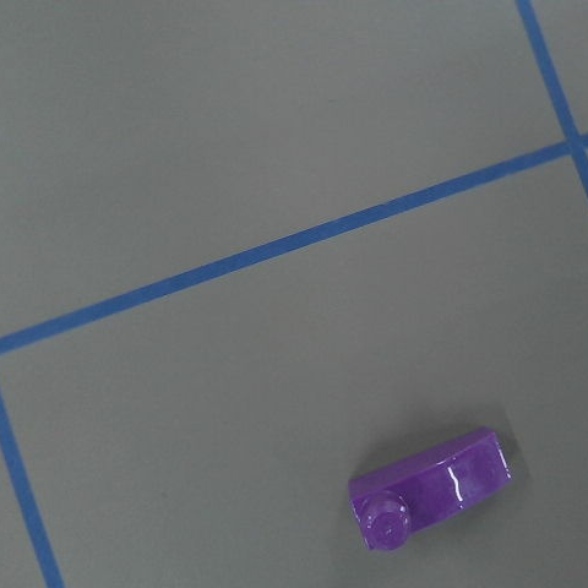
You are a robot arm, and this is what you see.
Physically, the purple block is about 8.7 cm in length.
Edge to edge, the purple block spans 3.9 cm.
